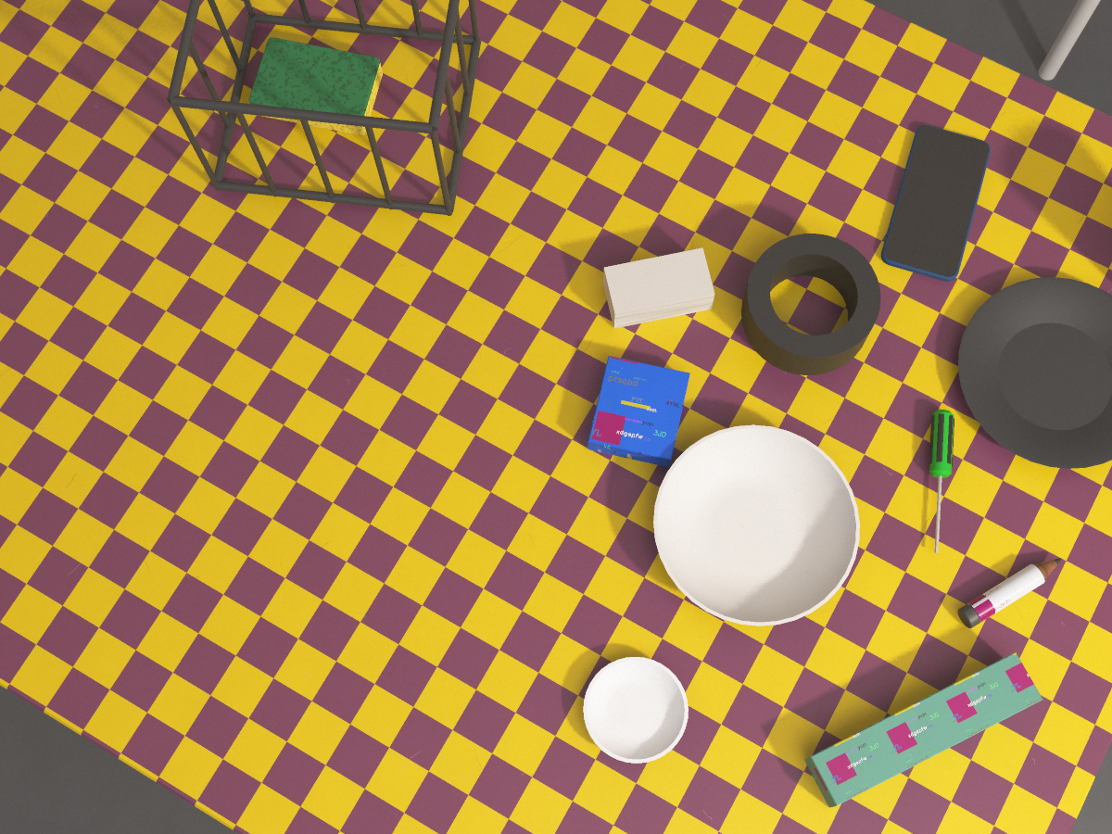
distance from camera to the box at (922, 730) ... 1.15 m.
the bowl at (636, 710) observed depth ... 1.19 m.
est. distance the screwdriver at (941, 455) to the box at (922, 730) ... 0.24 m.
